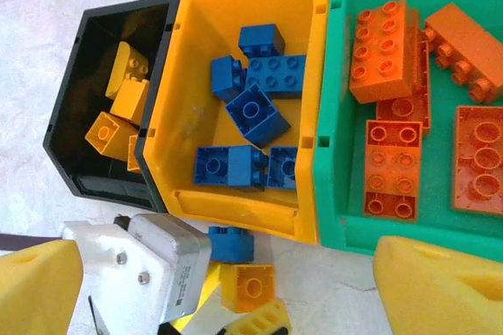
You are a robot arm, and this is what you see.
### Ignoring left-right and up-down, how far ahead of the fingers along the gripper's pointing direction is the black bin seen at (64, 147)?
Around 205 millimeters

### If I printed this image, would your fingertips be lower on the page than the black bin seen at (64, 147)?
Yes

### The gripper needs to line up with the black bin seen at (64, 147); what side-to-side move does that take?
Left by 147 millimeters

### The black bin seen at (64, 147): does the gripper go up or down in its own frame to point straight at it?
Down

